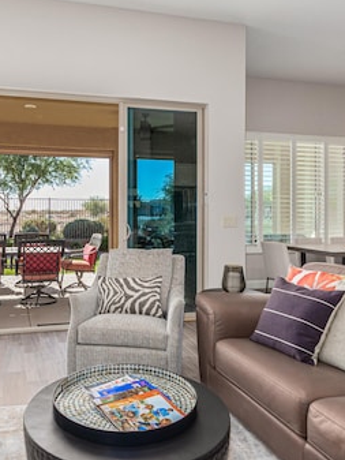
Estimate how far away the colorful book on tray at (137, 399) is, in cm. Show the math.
Edges: (88, 390), (186, 414)
Physical size ≈ 37.8 cm
Size in the image = √((186 - 88)² + (414 - 390)²) = 101 px
Focal length ≈ 440 px
Depth = focal length × physical size / size in the image = 440 × 37.8 / 101 = 164.7 cm
